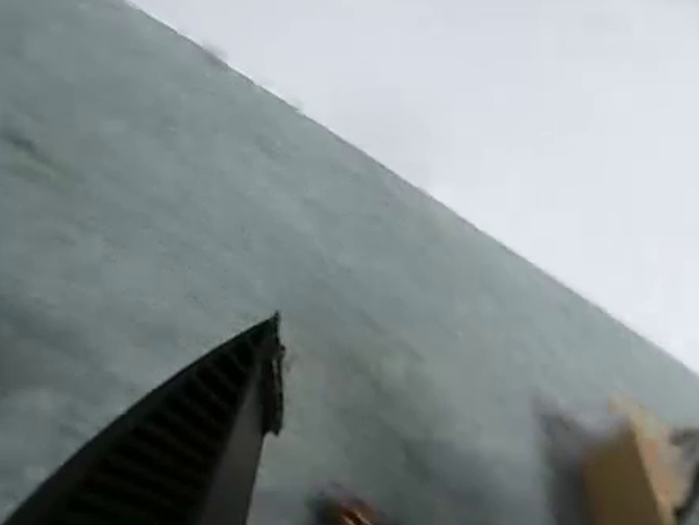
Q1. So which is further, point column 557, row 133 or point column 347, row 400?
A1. point column 557, row 133

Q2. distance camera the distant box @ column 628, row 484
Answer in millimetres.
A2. 347 millimeters

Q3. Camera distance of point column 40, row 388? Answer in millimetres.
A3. 219 millimeters

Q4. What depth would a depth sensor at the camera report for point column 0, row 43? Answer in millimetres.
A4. 313 millimeters

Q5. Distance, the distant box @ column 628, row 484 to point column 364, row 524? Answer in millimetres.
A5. 153 millimeters

